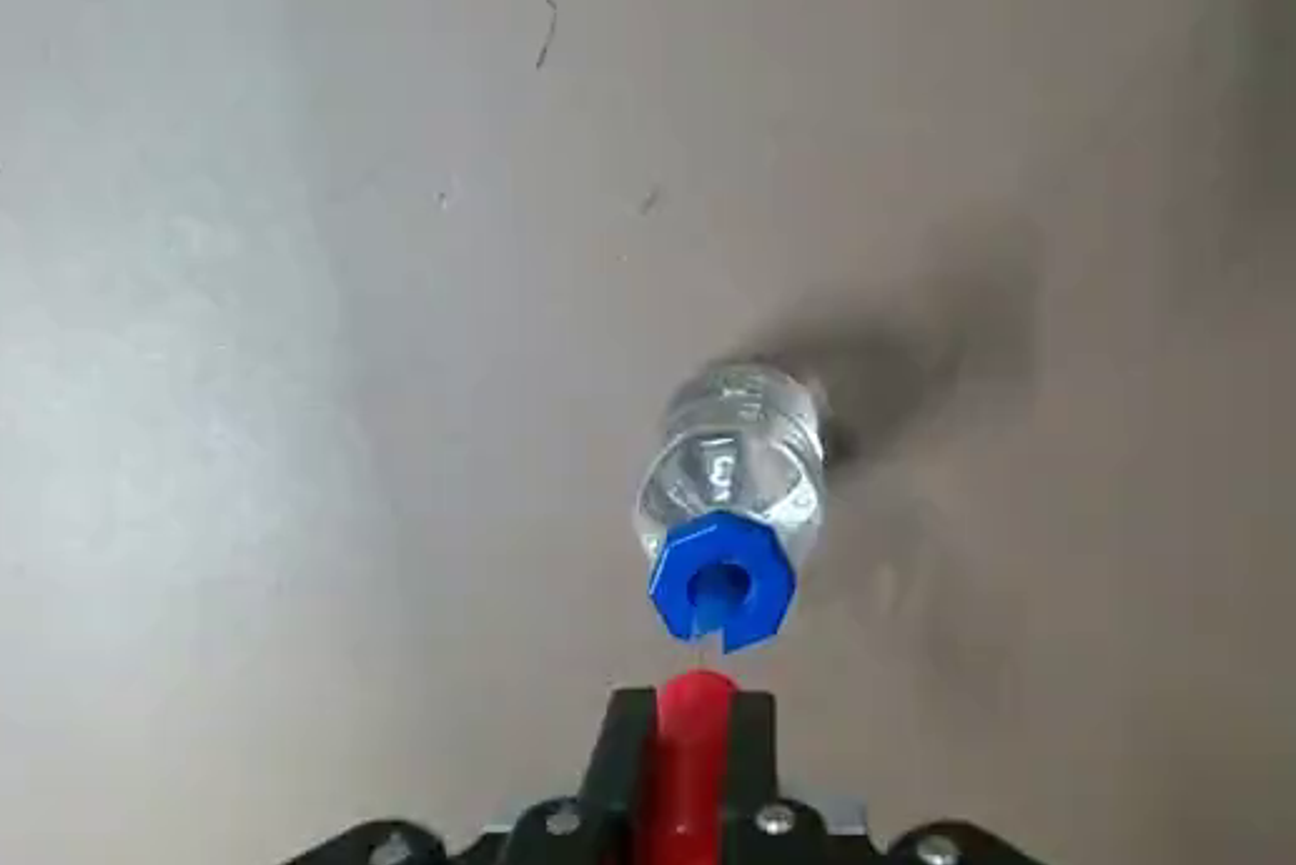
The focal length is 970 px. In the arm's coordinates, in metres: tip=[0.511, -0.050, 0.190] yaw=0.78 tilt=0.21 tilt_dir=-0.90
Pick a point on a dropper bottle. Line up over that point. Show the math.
Dropper bottle: at (745, 455)
Where the gripper would land: (728, 471)
Offset right in the image ≈ 0.005 m
Offset up in the image ≈ -0.001 m
Image right, in the arm's axes = (cos(yaw), sin(yaw)) = (cos(0.78), sin(0.78)) = (0.711, 0.703)
Image up, in the arm's axes = (-sin(yaw), cos(yaw)) = (-0.703, 0.711)
Move = offset right · image right + offset up · image up = 0.005 · (0.711, 0.703) + (-0.001) · (-0.703, 0.711) = (0.004, 0.003) m
Goal = tip + move = (0.511, -0.050) + (0.004, 0.003) = (0.515, -0.047) m
Length of the move = √(0.004² + 0.003²) = 0.005 m
Lined up before the move (within 0.02 m)? 0.005 < 0.02, so yes
